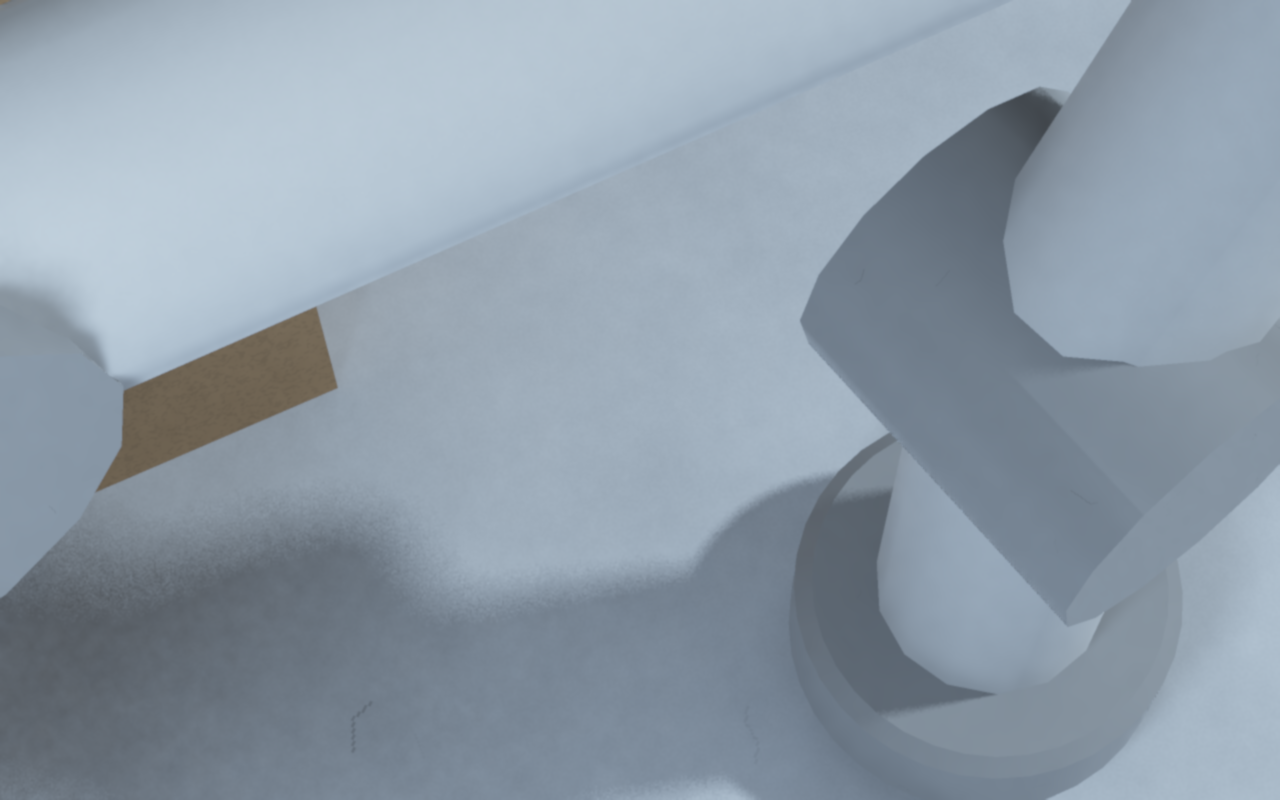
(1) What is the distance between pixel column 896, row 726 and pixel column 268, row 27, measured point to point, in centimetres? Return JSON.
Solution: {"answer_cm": 32.3}
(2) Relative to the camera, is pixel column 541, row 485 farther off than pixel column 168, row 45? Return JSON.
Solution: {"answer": true}
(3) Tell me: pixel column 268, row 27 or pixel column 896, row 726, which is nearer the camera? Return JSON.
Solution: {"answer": "pixel column 268, row 27"}
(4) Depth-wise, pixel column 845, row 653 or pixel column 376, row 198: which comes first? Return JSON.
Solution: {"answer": "pixel column 376, row 198"}
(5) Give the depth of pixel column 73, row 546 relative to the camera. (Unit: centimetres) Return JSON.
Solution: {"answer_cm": 67.6}
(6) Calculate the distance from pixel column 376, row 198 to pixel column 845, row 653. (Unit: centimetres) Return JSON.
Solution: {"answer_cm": 30.3}
